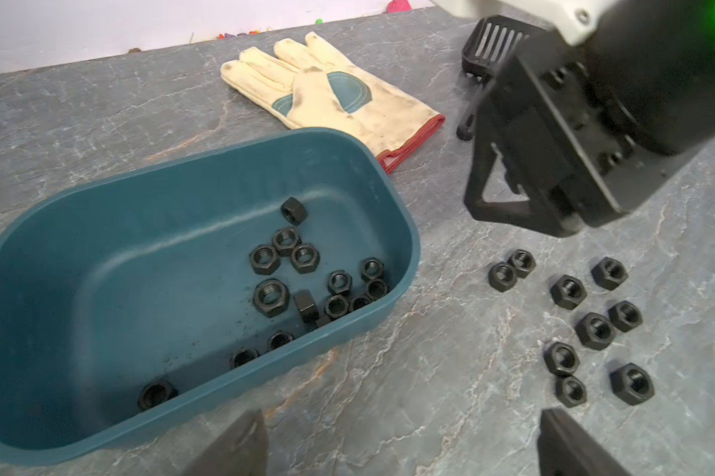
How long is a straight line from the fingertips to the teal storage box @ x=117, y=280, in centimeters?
about 27.3 cm
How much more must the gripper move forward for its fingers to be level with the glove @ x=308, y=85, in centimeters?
about 35.5 cm
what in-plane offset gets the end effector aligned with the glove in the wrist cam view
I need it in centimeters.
left: 10.1 cm; up: 5.6 cm
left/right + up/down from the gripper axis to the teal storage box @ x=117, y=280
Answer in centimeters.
left: 21.6 cm; down: 5.9 cm
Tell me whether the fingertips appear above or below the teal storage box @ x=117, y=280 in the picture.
below
